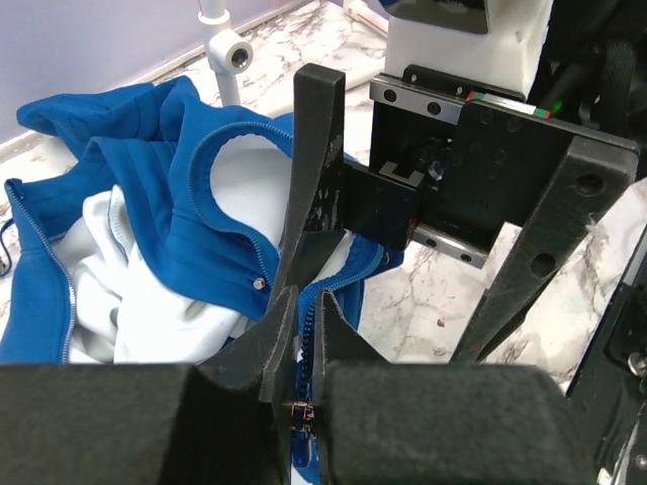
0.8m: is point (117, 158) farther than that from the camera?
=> No
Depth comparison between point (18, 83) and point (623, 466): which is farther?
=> Point (18, 83)
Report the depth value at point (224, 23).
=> 0.426m
